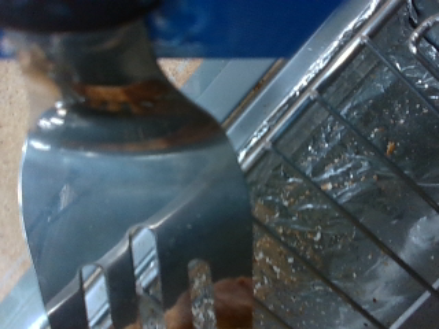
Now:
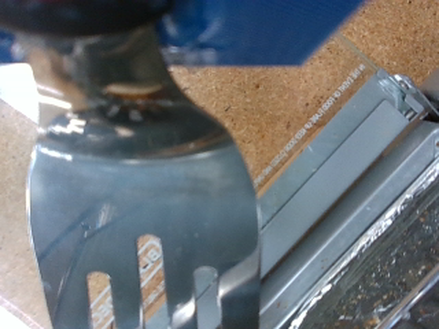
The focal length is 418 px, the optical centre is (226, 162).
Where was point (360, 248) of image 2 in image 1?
[299, 87]
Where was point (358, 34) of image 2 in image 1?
out of view
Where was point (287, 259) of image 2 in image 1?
[232, 112]
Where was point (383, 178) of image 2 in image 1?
[325, 18]
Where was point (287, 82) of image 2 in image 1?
out of view
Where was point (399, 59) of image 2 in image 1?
out of view
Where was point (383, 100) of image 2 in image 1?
out of view
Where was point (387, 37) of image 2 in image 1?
out of view
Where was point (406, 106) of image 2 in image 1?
out of view
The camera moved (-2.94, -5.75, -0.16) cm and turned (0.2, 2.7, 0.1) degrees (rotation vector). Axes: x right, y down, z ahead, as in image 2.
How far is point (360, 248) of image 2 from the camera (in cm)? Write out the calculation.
Same point in image 1: (299, 87)
Lens distortion: small
Without the rotation = (299, 87) rotated by (-0.2, -2.7, -0.1) degrees = (279, 89)
Parallax in y = 89 - 248 = -159 px
Pixels from centre = 89 - 162 = -73 px
Depth = (focal length * move down - pixels from centre * move ahead) / parallax = (418 * (-5.75) - (-73) * (-0.16)) / (-159) = (-2403.5 - 11.68) / (-159) = -2415.18 / (-159) = 15.2 cm
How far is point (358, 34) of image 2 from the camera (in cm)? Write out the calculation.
Same point in image 1: out of view, so can't triangulate
Depth ~ 22.4 cm
